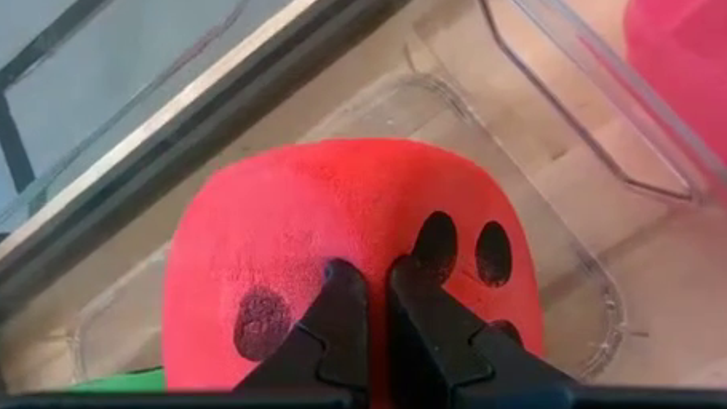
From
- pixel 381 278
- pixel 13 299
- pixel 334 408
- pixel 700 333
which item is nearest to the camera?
pixel 334 408

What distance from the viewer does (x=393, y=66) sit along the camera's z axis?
230 millimetres

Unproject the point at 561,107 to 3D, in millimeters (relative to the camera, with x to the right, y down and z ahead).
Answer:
(78, -39, 211)

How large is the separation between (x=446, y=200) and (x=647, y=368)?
0.124 metres

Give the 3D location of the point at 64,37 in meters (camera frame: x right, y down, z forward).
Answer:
(-0.854, -0.477, 1.398)

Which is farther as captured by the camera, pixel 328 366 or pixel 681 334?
pixel 681 334

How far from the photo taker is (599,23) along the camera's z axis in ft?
0.695

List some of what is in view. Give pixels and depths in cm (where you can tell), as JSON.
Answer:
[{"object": "clear plastic container", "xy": [537, 114]}, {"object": "red soft die", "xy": [291, 250], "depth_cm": 10.8}]

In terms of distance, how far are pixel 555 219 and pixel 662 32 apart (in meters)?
0.083

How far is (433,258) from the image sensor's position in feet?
0.364

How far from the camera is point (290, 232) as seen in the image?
0.108 meters

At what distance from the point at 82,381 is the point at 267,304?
7.83 inches

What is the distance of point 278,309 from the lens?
10.7cm

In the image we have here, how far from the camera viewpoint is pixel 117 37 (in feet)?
4.389

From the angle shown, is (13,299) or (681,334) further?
(13,299)

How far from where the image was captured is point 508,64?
218 mm

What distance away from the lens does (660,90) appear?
0.202m

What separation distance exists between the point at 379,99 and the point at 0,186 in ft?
4.980
